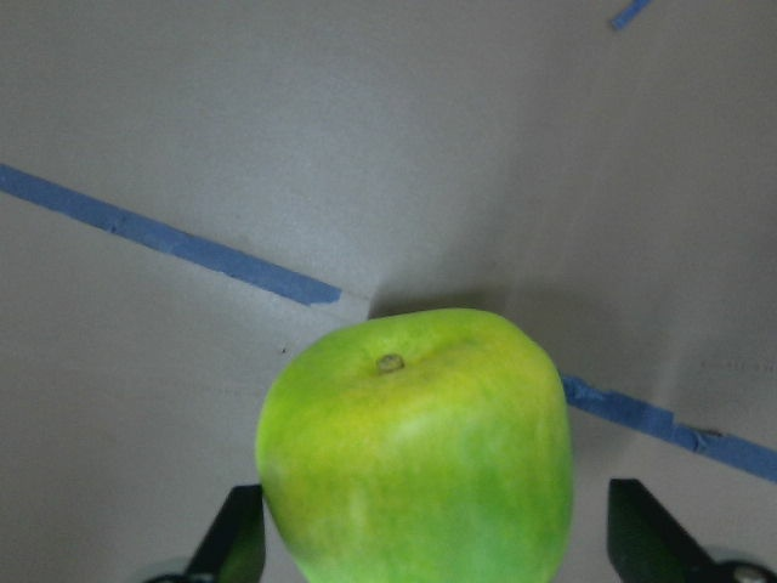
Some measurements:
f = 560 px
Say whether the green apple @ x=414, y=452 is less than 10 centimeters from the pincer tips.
yes
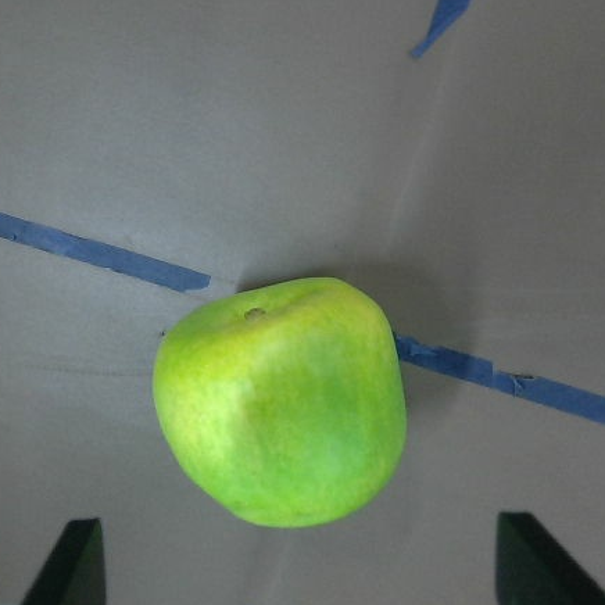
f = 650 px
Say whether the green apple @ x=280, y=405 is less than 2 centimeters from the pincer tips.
no
